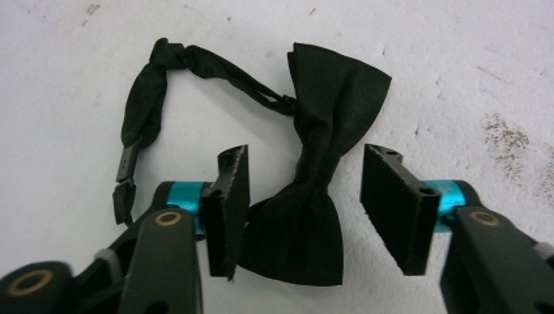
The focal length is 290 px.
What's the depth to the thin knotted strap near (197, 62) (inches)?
Looks like 5.7in.

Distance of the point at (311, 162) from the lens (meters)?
That's 0.102m.

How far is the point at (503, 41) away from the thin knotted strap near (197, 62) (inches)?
Estimated: 5.9in.

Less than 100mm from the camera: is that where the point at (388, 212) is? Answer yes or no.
Yes

